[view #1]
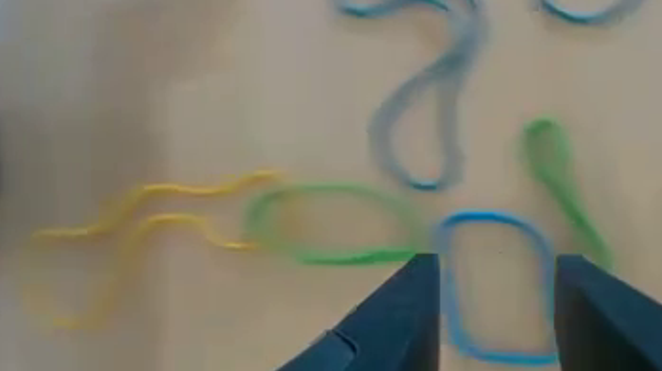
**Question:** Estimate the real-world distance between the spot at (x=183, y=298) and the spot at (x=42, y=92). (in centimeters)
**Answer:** about 13.8 centimetres

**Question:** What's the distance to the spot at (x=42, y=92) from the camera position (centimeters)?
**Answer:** about 34.0 centimetres

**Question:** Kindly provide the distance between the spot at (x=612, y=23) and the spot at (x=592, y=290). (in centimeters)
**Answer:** about 18.9 centimetres

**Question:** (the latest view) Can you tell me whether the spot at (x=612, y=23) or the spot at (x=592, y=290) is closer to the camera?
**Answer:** the spot at (x=592, y=290)

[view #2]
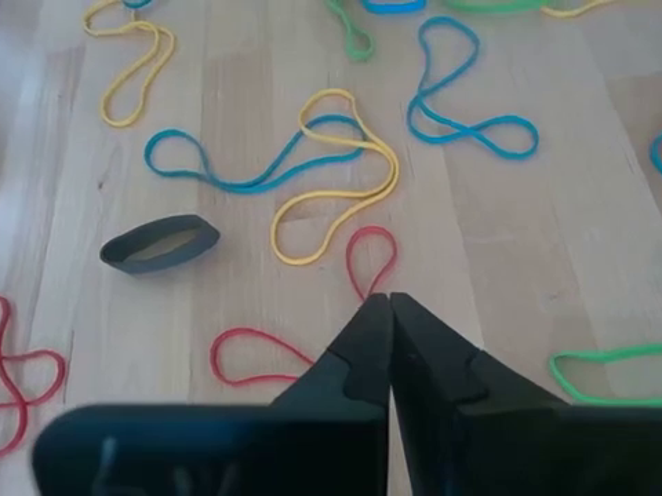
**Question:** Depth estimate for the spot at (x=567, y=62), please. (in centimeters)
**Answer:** about 25.0 centimetres

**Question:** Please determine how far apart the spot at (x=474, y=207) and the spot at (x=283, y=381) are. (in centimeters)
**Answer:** about 12.8 centimetres

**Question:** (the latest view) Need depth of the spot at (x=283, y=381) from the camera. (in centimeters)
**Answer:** about 21.1 centimetres

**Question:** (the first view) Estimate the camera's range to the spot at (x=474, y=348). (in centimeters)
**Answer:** about 23.7 centimetres

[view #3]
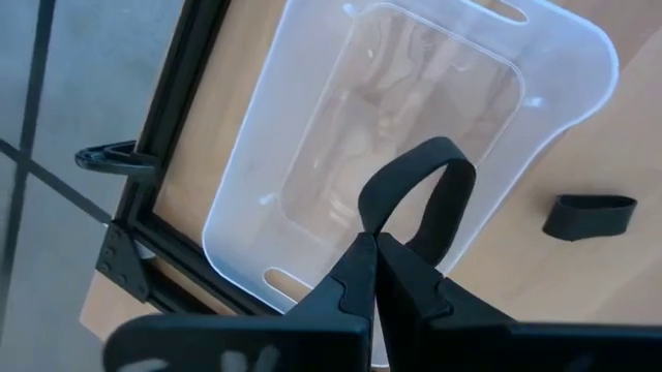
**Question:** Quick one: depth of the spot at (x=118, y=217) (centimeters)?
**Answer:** about 29.8 centimetres

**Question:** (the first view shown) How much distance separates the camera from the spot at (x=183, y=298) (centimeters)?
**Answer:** about 28.9 centimetres

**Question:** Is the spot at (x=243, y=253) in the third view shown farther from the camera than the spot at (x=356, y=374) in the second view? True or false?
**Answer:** true

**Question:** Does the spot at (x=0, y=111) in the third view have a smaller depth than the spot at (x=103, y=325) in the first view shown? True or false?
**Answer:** false

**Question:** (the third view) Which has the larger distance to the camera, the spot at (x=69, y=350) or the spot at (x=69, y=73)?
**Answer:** the spot at (x=69, y=350)

